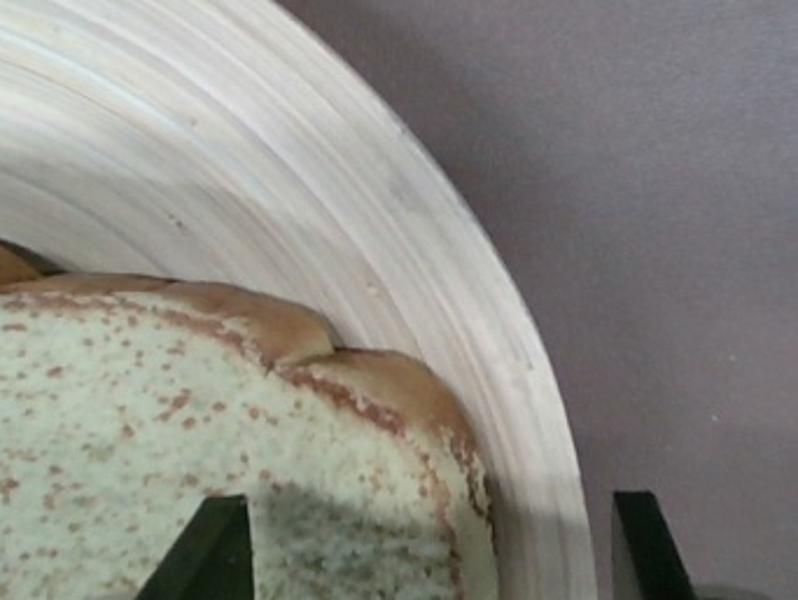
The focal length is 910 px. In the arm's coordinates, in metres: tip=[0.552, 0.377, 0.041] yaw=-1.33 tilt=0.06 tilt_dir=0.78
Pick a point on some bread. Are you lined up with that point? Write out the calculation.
Bread: pixel (43, 435)
Going straight down, the gripper lands at: (429, 531)
Gap right in the image: about -0.068 m
Gap up in the image: about 0.020 m
Image right, in the arm's axes = (cos(yaw), sin(yaw)) = (cos(-1.33), sin(-1.33)) = (0.238, -0.971)
Image up, in the arm's axes = (-sin(yaw), cos(yaw)) = (0.971, 0.238)
Move = gap right * image right + gap up * image up = -0.068 * (0.238, -0.971) + 0.020 * (0.971, 0.238) = (0.003, 0.071) m
New position = tip + move = (0.552, 0.377) + (0.003, 0.071) = (0.555, 0.448) m
Distance to move = sqrt(0.003^2 + 0.071^2) = 0.071 m
Lined up (within 0.02 m)? 0.071 >= 0.02, so no
